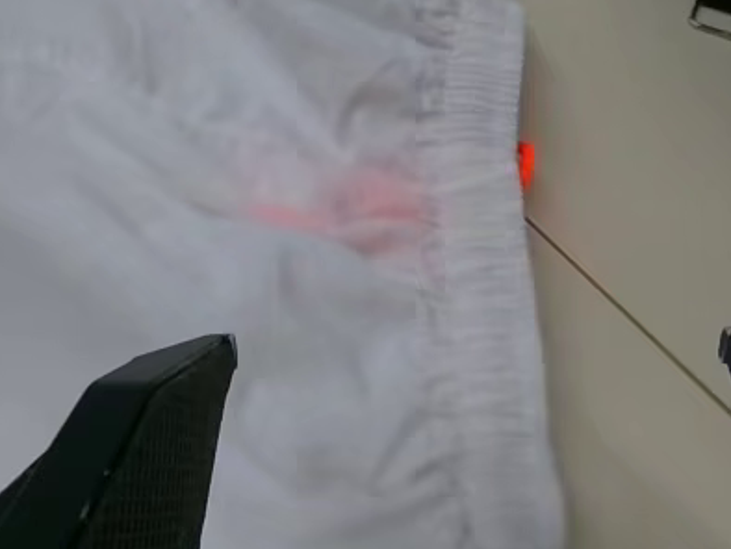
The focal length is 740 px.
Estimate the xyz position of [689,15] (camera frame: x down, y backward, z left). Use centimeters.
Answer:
(-12.0, -33.1, -15.0)

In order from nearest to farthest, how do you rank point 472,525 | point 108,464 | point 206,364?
point 108,464 < point 206,364 < point 472,525

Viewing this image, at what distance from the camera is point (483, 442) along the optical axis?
199 mm

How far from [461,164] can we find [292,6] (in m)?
0.088

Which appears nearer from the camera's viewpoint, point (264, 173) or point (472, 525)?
point (472, 525)

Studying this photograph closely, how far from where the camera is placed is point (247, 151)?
0.251 meters

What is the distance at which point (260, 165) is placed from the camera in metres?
0.249

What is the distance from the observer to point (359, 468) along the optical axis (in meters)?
0.195

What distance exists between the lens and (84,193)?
0.243 m

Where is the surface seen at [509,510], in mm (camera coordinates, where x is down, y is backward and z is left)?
(62, -189, -38)

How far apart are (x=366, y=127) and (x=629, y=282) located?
10.6cm

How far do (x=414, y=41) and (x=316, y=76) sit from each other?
38mm

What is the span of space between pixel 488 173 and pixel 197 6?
5.04 inches

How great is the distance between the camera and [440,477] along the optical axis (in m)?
0.194

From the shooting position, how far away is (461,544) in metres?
0.183

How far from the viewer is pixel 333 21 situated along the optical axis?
0.267 metres

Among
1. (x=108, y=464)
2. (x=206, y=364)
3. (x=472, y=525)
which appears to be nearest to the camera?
(x=108, y=464)

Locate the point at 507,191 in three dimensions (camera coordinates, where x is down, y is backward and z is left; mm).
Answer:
(-27, -239, -47)

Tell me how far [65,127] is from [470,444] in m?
0.175

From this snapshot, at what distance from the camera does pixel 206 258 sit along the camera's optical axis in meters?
0.225

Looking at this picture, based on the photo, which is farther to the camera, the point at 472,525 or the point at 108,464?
the point at 472,525

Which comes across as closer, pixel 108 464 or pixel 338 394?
pixel 108 464

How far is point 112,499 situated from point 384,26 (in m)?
0.231
